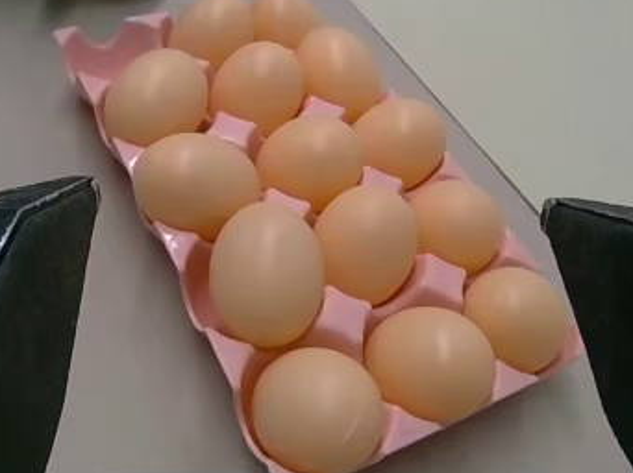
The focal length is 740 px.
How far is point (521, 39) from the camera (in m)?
0.480
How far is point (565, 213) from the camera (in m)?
0.097
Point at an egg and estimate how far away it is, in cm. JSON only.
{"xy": [317, 414], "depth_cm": 21.8}
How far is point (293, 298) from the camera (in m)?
0.239
